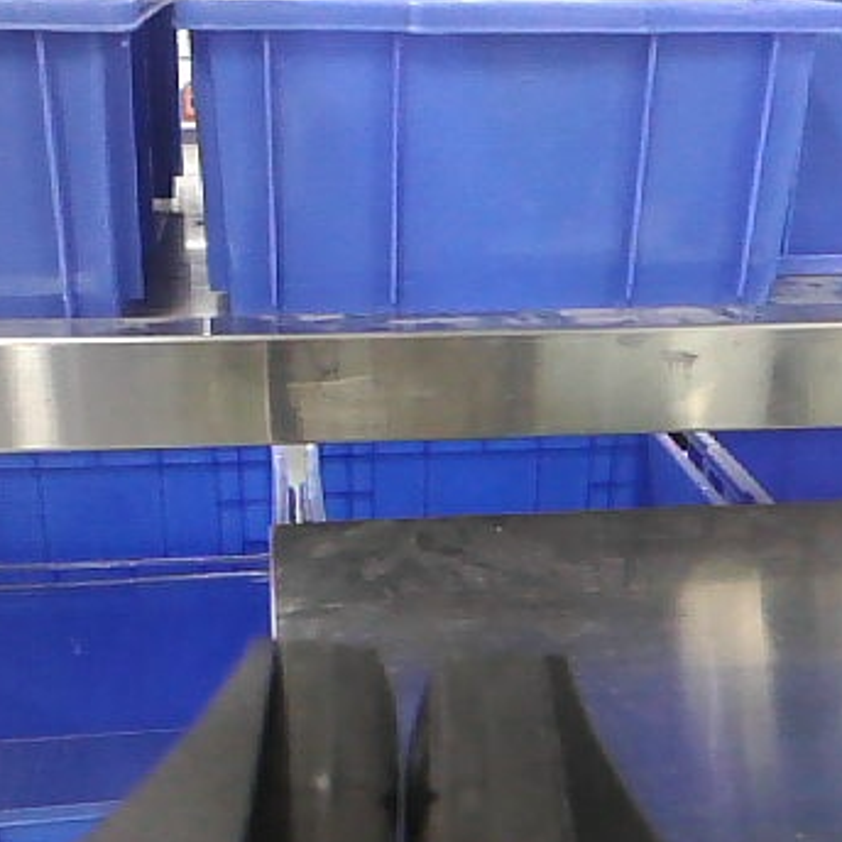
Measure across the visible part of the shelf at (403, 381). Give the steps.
True size ≈ 5.9 cm
Edge pixels: (402, 331), (405, 439)
Size in the image = √((405 − 402)² + (439 − 331)²) = 108 px
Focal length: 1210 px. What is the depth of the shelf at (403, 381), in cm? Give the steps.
Depth = focal length × true size / size in the image = 1210 × 5.9 / 108 = 66.1 cm
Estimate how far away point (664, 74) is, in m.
0.647
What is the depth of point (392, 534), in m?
0.634
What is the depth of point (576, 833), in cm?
8.7
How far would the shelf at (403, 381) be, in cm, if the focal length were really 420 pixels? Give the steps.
Depth = focal length × true size / size in the image = 420 × 5.9 / 108 = 22.9 cm
